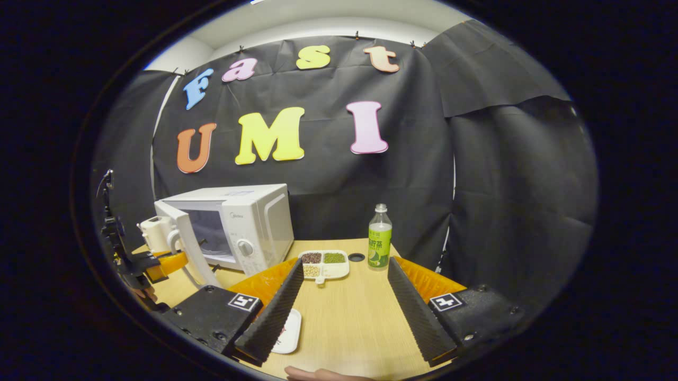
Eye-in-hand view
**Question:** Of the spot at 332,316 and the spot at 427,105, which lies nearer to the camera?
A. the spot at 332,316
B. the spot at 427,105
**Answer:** A

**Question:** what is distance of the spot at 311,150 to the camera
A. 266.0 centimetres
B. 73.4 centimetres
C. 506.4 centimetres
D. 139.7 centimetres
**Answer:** B

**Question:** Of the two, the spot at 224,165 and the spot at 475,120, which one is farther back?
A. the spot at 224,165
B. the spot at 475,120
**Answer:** A

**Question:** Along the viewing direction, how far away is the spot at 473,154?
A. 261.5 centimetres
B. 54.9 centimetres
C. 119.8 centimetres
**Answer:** B

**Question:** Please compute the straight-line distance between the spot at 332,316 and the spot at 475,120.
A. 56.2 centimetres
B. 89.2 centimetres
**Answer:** B

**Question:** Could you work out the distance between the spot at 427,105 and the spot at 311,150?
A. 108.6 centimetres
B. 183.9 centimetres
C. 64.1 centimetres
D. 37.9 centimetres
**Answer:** C

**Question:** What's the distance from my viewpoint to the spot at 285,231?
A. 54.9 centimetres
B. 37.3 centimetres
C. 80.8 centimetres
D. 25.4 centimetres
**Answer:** A

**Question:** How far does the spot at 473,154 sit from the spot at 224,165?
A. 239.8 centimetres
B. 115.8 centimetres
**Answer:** B

